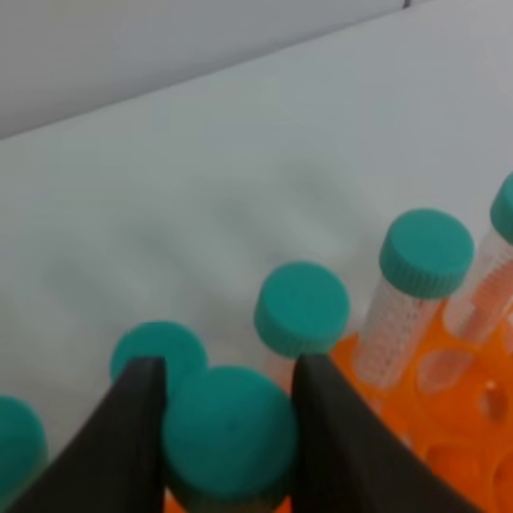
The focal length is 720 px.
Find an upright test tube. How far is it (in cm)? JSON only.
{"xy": [226, 443], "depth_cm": 10.3}
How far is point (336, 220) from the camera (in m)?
0.326
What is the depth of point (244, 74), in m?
0.384
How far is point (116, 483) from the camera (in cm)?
8.3
